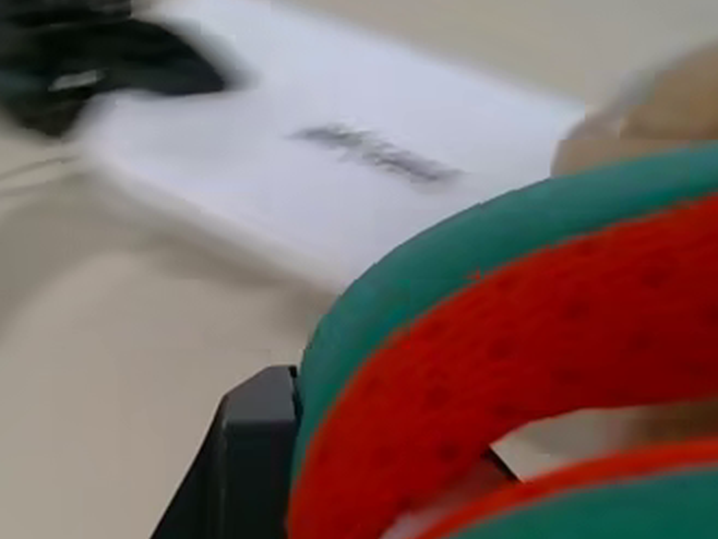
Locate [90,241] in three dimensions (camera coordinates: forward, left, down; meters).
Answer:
(0.378, 0.121, -0.013)

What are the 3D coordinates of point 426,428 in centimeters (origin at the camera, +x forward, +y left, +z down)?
(6.2, -0.5, 1.2)

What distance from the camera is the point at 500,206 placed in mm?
72

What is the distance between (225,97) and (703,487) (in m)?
0.29

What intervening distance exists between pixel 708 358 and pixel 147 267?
0.32m

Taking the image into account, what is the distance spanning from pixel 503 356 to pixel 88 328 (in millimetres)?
302

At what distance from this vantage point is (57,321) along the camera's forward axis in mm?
343

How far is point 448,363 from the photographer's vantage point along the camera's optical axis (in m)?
0.06

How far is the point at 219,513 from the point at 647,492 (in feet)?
0.10

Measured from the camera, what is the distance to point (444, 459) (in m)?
0.06

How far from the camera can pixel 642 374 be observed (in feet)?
0.21

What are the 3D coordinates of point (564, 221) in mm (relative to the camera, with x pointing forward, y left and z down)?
(67, -15, -4)

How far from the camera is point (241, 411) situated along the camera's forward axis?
0.239ft

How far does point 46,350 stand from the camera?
33.2cm

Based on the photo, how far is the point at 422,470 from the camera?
0.06 meters

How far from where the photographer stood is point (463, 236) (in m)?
0.07
